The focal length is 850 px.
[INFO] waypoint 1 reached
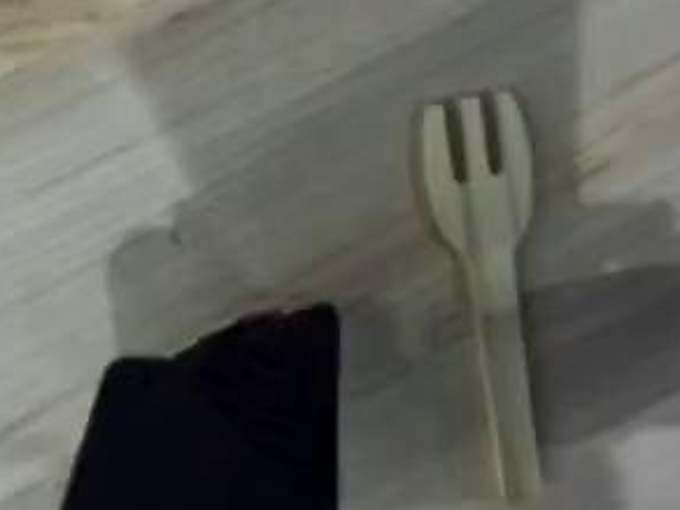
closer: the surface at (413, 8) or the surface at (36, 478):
The surface at (413, 8).
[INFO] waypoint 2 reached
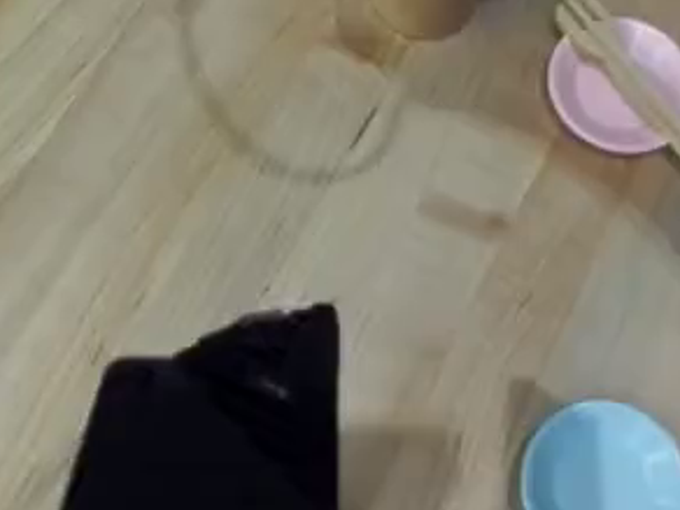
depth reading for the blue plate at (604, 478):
39.3 cm.
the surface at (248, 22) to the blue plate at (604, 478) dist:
29.5 cm.
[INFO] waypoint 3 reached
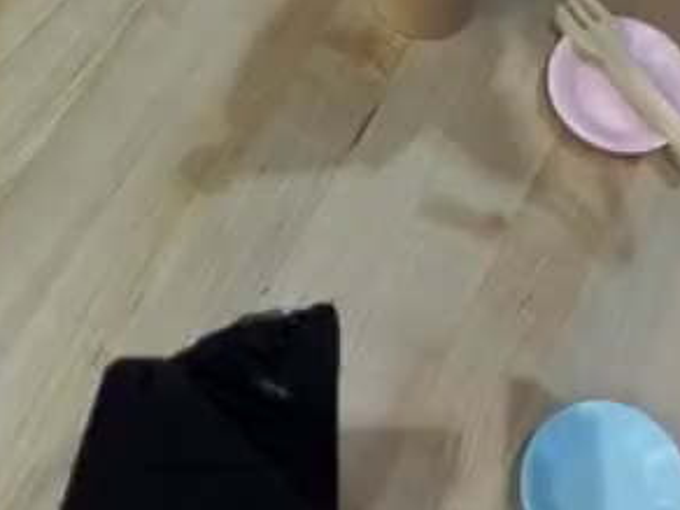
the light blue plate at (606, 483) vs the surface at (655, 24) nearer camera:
The light blue plate at (606, 483).
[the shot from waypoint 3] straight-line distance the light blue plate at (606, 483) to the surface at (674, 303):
9.8 cm.
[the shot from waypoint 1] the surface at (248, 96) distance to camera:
19.4 cm.
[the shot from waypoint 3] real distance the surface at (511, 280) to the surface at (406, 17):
14.9 cm.
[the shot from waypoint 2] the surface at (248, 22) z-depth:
46.0 cm.
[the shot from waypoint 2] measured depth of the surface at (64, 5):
45.7 cm.
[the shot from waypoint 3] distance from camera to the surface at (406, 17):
44.9 cm.
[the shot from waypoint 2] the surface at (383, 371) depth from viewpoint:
40.7 cm.
